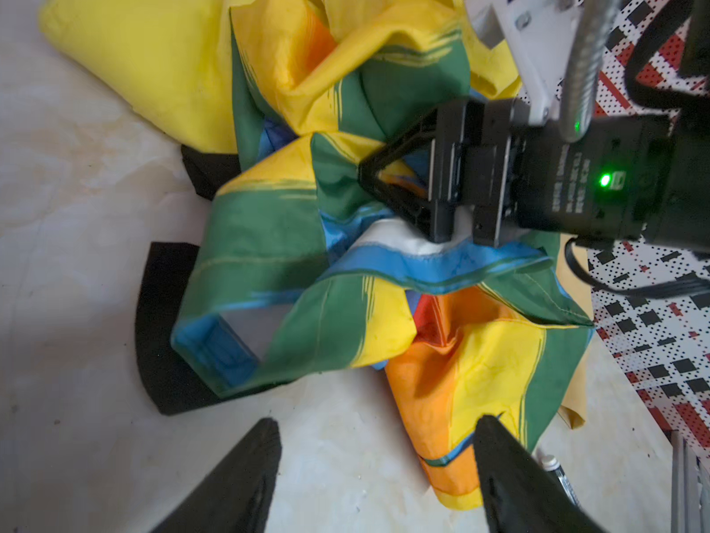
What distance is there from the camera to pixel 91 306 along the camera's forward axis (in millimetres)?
165

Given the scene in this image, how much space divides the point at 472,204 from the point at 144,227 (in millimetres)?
194

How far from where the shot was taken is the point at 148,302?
17.7 centimetres

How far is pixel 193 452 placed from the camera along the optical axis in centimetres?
15.8

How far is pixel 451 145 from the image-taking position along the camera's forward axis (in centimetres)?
13.0

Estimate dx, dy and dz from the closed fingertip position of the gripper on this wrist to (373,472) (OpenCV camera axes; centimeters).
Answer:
(0.6, 7.4, 10.0)

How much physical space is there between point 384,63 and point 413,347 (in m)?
0.148

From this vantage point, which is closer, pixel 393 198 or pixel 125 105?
pixel 393 198

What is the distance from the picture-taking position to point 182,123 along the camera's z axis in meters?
0.210

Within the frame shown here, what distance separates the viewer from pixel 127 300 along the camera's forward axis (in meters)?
0.174

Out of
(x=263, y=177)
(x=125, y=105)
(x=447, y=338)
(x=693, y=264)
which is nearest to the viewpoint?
(x=263, y=177)

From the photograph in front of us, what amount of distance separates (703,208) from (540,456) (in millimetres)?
257

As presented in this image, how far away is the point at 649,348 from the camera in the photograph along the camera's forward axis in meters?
0.450

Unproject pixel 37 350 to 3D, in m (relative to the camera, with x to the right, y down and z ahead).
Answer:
(-0.144, 0.036, 0.148)

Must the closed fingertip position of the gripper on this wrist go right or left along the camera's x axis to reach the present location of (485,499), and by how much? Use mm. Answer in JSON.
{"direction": "right", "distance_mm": 29}

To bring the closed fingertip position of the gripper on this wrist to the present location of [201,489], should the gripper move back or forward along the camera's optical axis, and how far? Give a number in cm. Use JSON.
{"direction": "back", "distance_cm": 2.4}

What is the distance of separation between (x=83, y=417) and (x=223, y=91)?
0.182 m

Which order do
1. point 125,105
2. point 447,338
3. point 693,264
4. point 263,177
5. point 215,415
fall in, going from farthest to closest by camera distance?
point 693,264 > point 125,105 > point 447,338 > point 215,415 > point 263,177

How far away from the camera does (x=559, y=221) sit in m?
0.127

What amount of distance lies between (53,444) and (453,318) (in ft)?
0.671

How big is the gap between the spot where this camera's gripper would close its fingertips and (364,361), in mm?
42

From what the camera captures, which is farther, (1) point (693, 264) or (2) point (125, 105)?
(1) point (693, 264)

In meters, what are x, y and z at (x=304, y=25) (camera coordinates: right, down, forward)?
(-0.025, -0.114, 0.153)

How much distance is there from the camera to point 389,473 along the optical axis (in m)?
0.199

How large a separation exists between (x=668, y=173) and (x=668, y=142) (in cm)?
1.1

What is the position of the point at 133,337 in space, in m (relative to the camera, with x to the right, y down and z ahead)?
(-0.116, 0.035, 0.167)

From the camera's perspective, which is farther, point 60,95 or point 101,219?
point 60,95
